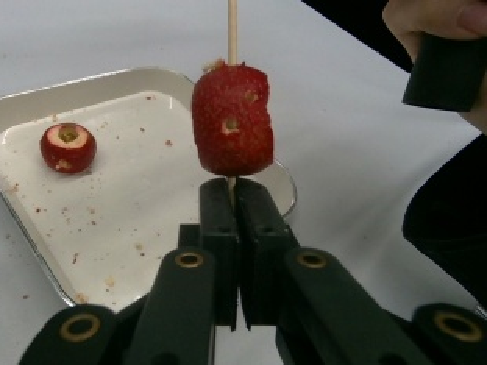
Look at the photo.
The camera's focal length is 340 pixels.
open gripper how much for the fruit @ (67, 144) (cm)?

2.8

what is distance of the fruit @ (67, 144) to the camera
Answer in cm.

18.2

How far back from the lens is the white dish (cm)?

17.9

